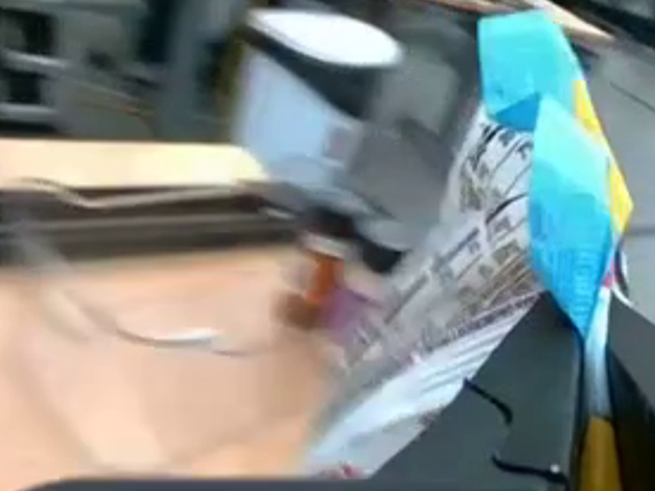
Out of pixel (x=649, y=480) and pixel (x=198, y=10), the one further from the camera is pixel (x=198, y=10).
Out of pixel (x=110, y=451) and pixel (x=138, y=93), the one further from the camera is pixel (x=138, y=93).
Out of pixel (x=646, y=34) and pixel (x=532, y=456), the one further from the camera is pixel (x=646, y=34).
Pixel (x=124, y=390) appears at a camera distance of 52.7 cm.
The vector from pixel (x=649, y=480) to pixel (x=124, y=390) has a length of 48.7 cm.
